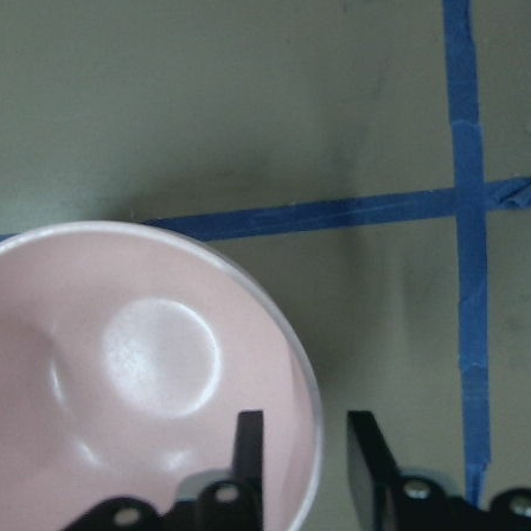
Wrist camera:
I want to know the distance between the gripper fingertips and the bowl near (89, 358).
8.6 centimetres

